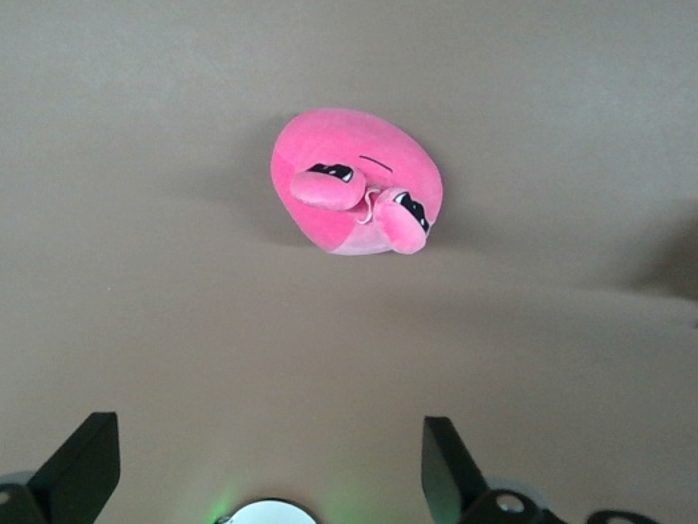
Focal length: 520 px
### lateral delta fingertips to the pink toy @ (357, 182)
Around 55 mm right.

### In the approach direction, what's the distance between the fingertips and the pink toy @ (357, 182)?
It's 274 mm.

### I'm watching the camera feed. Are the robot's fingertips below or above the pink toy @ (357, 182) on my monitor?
The robot's fingertips appear below the pink toy @ (357, 182) in the picture.

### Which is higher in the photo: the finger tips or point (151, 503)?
In the photo, the finger tips appear higher than point (151, 503).

